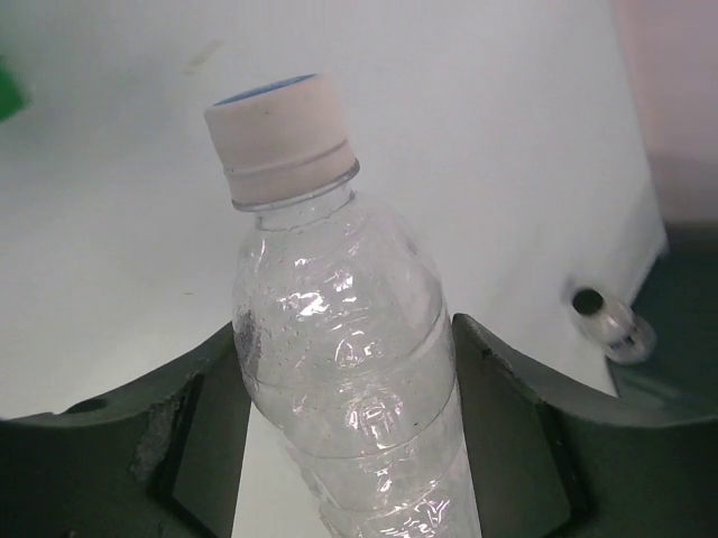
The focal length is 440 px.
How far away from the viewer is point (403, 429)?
127 mm

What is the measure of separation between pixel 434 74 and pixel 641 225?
1.463 ft

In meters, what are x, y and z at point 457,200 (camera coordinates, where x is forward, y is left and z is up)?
(0.360, -0.077, 0.060)

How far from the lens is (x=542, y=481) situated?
6.9 centimetres

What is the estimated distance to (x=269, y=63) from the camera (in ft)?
0.802

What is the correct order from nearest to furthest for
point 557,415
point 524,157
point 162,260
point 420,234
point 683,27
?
point 557,415 → point 162,260 → point 420,234 → point 524,157 → point 683,27

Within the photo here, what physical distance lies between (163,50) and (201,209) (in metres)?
0.078

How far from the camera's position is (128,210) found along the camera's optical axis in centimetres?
21.4

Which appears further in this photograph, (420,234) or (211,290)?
(420,234)

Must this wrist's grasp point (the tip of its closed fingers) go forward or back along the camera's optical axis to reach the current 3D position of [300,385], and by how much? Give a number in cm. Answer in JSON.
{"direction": "back", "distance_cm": 3.3}

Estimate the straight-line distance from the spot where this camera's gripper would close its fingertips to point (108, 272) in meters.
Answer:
0.140

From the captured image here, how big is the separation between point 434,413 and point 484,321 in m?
0.295

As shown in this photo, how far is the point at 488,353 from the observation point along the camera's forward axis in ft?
0.340

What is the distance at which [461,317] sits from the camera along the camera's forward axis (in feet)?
0.453

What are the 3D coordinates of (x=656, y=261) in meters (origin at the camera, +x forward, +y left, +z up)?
(0.651, -0.441, 0.017)

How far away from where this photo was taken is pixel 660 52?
489 millimetres

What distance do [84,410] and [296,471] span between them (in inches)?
10.28

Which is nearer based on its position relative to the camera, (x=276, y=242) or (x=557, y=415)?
(x=557, y=415)

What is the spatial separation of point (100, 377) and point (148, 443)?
0.581 ft

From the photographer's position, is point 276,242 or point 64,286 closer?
point 276,242

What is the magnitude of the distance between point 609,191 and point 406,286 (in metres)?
0.507

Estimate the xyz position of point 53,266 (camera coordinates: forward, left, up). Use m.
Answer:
(0.199, 0.142, 0.003)

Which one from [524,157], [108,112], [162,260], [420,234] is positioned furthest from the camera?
[524,157]

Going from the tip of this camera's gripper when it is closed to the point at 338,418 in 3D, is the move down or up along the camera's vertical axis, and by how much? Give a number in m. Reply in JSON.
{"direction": "down", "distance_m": 0.022}

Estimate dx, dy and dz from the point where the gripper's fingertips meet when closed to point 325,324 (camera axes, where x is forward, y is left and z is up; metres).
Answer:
(-0.036, 0.008, 0.004)

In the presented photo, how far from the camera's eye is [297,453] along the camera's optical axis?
0.129 m

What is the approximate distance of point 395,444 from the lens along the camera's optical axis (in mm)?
128
